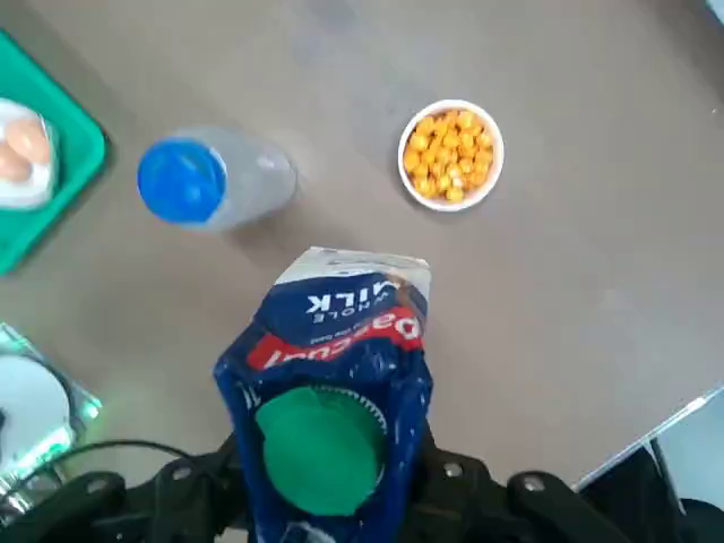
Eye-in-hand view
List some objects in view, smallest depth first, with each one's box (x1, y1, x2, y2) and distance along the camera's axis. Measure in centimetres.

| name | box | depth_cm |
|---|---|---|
| clear bottle blue cap | [137, 139, 226, 223] | 31.8 |
| yellow corn kernel | [457, 110, 475, 129] | 47.8 |
| yellow corn kernel | [416, 117, 436, 136] | 47.9 |
| yellow corn kernel | [410, 132, 430, 152] | 47.9 |
| yellow corn kernel | [443, 130, 460, 149] | 48.3 |
| yellow corn kernel | [459, 130, 475, 148] | 48.4 |
| yellow corn kernel | [403, 148, 421, 172] | 48.5 |
| yellow corn kernel | [437, 147, 453, 164] | 48.6 |
| yellow corn kernel | [421, 149, 436, 165] | 48.6 |
| yellow corn kernel | [477, 131, 492, 148] | 48.6 |
| yellow corn kernel | [429, 162, 445, 179] | 49.1 |
| yellow corn kernel | [458, 158, 473, 174] | 49.2 |
| yellow corn kernel | [412, 162, 429, 178] | 49.3 |
| yellow corn kernel | [437, 174, 453, 193] | 49.7 |
| yellow corn kernel | [446, 187, 464, 202] | 50.0 |
| brown egg | [6, 118, 52, 164] | 52.9 |
| brown egg | [0, 141, 32, 183] | 53.6 |
| white egg container | [0, 98, 58, 210] | 54.3 |
| green tray | [0, 31, 106, 276] | 54.5 |

